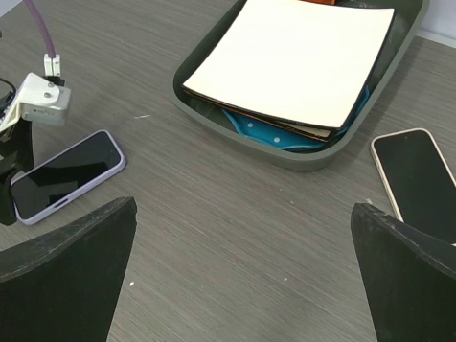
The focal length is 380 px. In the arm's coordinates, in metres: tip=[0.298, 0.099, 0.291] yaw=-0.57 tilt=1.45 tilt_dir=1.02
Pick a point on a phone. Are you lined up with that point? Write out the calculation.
Phone: at (426, 198)
Going straight down, the gripper lands at: (276, 328)
Error right in the image ≈ 0.173 m
Error up in the image ≈ 0.130 m
Image right, in the arm's axes = (cos(yaw), sin(yaw)) = (cos(-0.57), sin(-0.57)) = (0.842, -0.540)
Image up, in the arm's axes = (-sin(yaw), cos(yaw)) = (0.540, 0.842)
Move = error right * image right + error up * image up = 0.173 * (0.842, -0.540) + 0.130 * (0.540, 0.842) = (0.216, 0.016) m
New position = tip + move = (0.298, 0.099) + (0.216, 0.016) = (0.514, 0.115) m
Distance to move = sqrt(0.216^2 + 0.016^2) = 0.217 m
Lined up (within 0.02 m)? 0.217 >= 0.02, so no
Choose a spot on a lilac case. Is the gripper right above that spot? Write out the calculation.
Lilac case: at (46, 213)
Going straight down, the gripper lands at: (276, 328)
Error right in the image ≈ -0.290 m
Error up in the image ≈ 0.139 m
Image right, in the arm's axes = (cos(yaw), sin(yaw)) = (cos(-0.57), sin(-0.57)) = (0.842, -0.540)
Image up, in the arm's axes = (-sin(yaw), cos(yaw)) = (0.540, 0.842)
Move = error right * image right + error up * image up = -0.290 * (0.842, -0.540) + 0.139 * (0.540, 0.842) = (-0.169, 0.274) m
New position = tip + move = (0.298, 0.099) + (-0.169, 0.274) = (0.129, 0.373) m
Distance to move = sqrt((-0.169)^2 + 0.274^2) = 0.322 m
Lined up (within 0.02 m)? 0.322 >= 0.02, so no
